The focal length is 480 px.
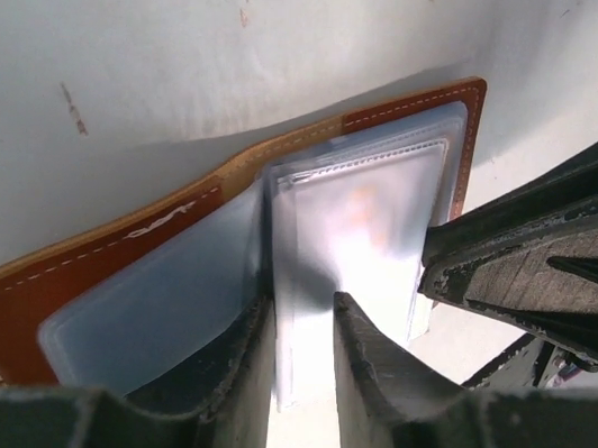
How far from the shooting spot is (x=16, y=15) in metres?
0.082

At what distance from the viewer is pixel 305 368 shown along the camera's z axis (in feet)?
0.562

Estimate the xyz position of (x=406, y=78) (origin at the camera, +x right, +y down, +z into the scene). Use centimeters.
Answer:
(3.2, -4.3, 14.5)

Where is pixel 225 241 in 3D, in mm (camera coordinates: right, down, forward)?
(-20, 5, 131)

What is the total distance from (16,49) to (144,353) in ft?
0.261

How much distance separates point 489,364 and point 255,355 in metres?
0.279

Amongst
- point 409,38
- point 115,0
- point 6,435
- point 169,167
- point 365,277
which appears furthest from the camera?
point 365,277

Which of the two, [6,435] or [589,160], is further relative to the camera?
[589,160]

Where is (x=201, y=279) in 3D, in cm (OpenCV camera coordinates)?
(-2.6, 1.5, 13.1)

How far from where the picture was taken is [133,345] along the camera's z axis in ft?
0.414

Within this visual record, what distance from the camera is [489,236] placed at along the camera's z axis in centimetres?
13.8

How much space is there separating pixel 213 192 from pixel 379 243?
6.0cm

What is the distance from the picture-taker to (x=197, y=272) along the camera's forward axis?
0.129 meters

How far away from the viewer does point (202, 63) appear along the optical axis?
10.5cm

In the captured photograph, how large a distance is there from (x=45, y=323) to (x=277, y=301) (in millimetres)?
64

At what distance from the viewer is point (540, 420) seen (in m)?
0.031

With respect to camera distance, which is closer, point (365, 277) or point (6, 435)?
point (6, 435)

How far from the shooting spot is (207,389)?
2.94 inches

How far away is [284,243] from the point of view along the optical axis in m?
0.138

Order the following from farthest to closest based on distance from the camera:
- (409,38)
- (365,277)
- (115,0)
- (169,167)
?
(365,277) → (409,38) → (169,167) → (115,0)

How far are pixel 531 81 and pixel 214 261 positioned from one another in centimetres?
14.4

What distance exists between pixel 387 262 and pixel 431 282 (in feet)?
0.064

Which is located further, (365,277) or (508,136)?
(508,136)
